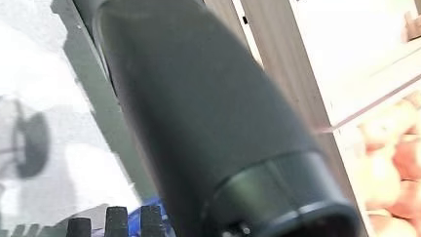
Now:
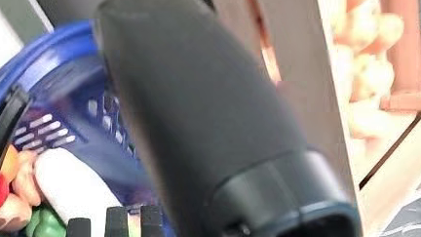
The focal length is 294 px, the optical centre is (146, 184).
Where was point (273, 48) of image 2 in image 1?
hidden
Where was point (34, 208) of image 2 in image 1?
out of view
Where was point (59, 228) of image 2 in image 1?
out of view
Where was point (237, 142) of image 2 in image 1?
on the gripper
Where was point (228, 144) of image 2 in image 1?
on the gripper
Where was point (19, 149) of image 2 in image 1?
out of view
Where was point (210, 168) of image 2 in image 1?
on the gripper
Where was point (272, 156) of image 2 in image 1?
on the gripper
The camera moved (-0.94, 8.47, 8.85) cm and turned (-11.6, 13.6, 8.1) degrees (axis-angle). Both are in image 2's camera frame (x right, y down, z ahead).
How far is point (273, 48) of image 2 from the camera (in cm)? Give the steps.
Same point in image 1: hidden, so can't triangulate
Depth ≈ 32.2 cm
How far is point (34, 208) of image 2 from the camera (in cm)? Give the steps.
Same point in image 1: out of view, so can't triangulate
Depth ≈ 46.8 cm
